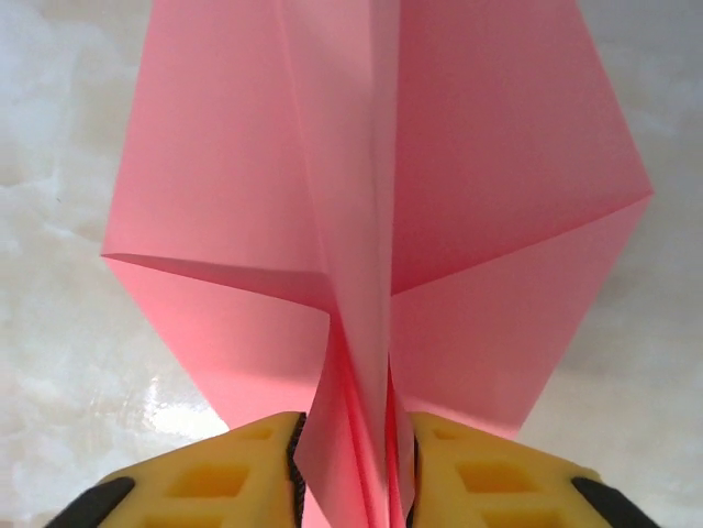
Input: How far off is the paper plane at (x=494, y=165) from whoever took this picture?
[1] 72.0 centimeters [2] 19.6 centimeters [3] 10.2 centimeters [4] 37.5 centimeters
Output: [3]
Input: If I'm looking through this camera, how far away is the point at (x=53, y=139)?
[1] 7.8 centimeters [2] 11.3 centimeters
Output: [2]
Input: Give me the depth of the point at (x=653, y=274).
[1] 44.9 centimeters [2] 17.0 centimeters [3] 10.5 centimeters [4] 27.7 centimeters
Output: [3]
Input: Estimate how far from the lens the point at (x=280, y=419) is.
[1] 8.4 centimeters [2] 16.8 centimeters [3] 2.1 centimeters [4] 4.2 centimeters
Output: [1]
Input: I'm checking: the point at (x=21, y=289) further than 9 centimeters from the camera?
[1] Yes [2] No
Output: [1]
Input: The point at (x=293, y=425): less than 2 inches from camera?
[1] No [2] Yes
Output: [1]
